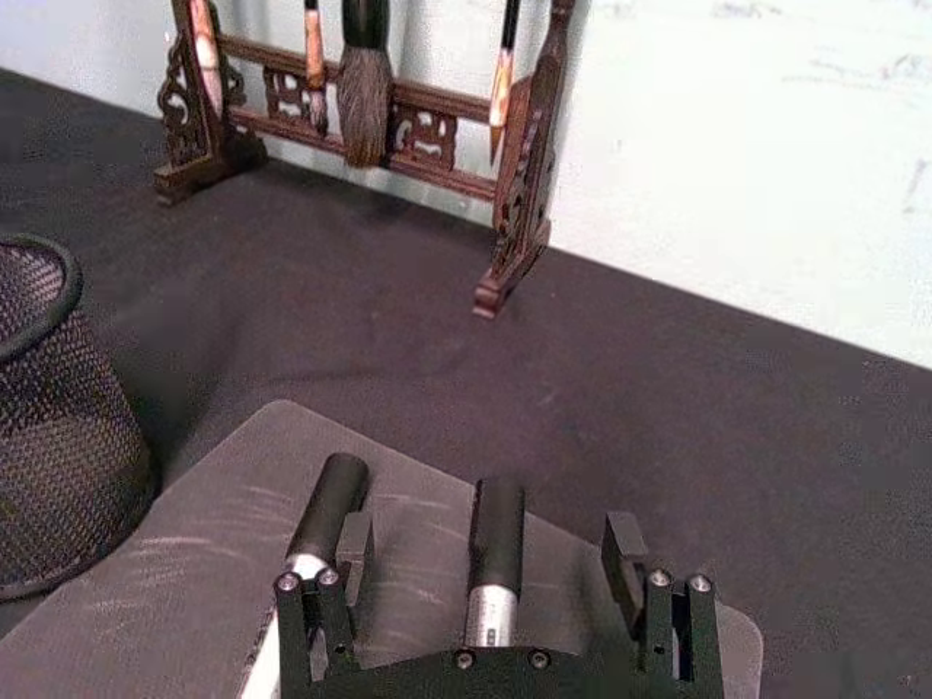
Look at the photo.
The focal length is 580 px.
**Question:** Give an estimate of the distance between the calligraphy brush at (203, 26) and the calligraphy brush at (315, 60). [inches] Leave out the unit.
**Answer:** 3.3

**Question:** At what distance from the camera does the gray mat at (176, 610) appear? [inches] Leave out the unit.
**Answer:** 7.8

